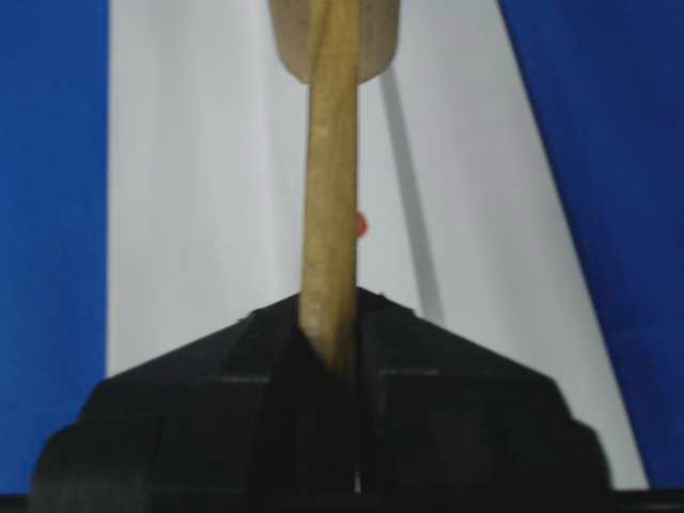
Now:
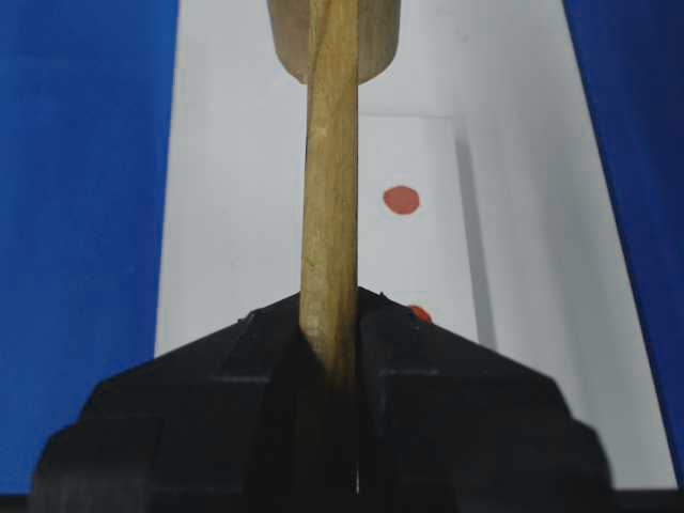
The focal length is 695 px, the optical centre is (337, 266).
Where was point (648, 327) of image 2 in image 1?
[551, 138]
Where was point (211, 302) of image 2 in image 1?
[170, 145]
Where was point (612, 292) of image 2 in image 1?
[519, 113]
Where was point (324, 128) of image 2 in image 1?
moved
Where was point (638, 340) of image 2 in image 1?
[543, 148]
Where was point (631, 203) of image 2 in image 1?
[532, 44]
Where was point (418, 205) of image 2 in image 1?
hidden
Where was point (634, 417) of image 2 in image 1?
[541, 206]
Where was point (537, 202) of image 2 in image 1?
[450, 49]
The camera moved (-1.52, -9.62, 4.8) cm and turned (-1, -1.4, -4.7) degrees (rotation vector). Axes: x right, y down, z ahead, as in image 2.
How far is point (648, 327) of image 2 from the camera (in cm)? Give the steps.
In image 1: (551, 138)
Lens distortion: small
Without the rotation = (551, 138) rotated by (1, 1.4, 4.7) degrees = (581, 143)
Parallax in y = 143 - 327 = -184 px
Pixels from centre = 143 - 266 = -123 px
Depth = (focal length * move down - pixels from centre * move ahead) / parallax = (695 * (-9.62) - (-123) * 4.8) / (-184) = (-6685.9 - (-590.4)) / (-184) = -6095.5 / (-184) = 33.1 cm
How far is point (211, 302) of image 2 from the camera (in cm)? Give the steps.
In image 1: (170, 145)
Lens distortion: small
Without the rotation = (170, 145) rotated by (1, 1.4, 4.7) degrees = (198, 121)
Parallax in y = 121 - 302 = -181 px
Pixels from centre = 121 - 266 = -145 px
Depth = (focal length * move down - pixels from centre * move ahead) / parallax = (695 * (-9.62) - (-145) * 4.8) / (-181) = (-6685.9 - (-696)) / (-181) = -5989.9 / (-181) = 33.1 cm
